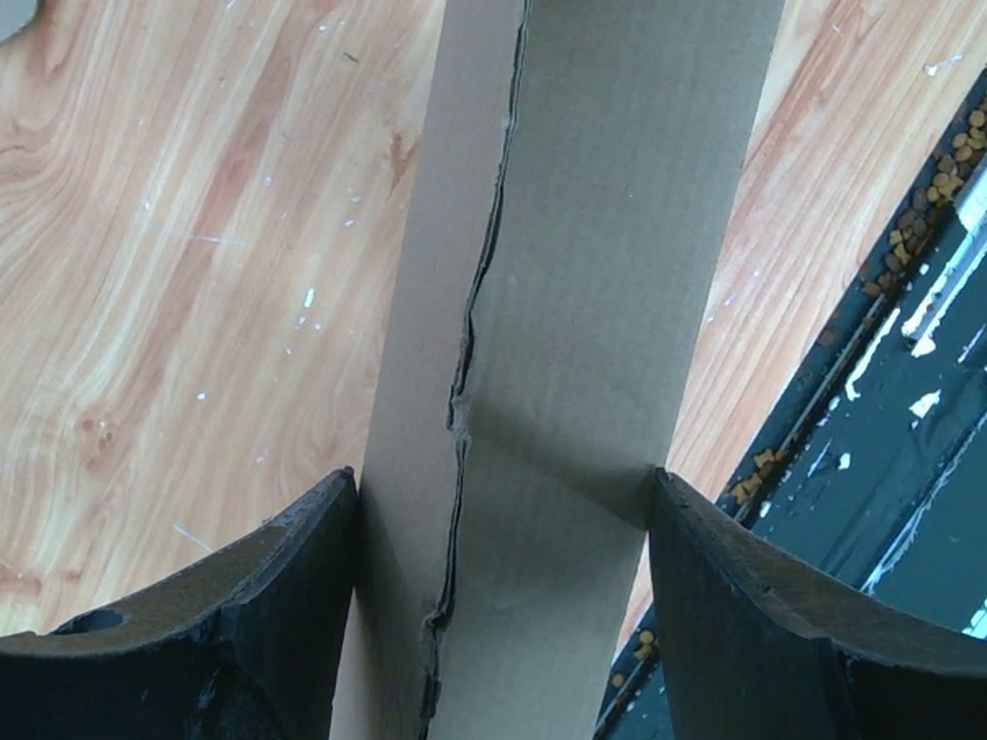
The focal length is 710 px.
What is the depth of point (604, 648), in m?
0.148
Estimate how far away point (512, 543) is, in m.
0.130
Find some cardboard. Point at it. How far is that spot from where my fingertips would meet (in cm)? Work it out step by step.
Where the fingertips would meet: at (506, 483), depth ≈ 14.9 cm
Cardboard: at (594, 91), depth ≈ 11.7 cm
Forward = object depth - fingertip depth = 11.7 - 14.9 = -3.2 cm
Right of the fingertips ≈ 1.5 cm
Down from the fingertips ≈ -6.9 cm
Distance = √(forward² + right² + down²) = √((-3.2)² + 1.5² + (-6.9)²) = 7.8 cm
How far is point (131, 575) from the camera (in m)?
0.349
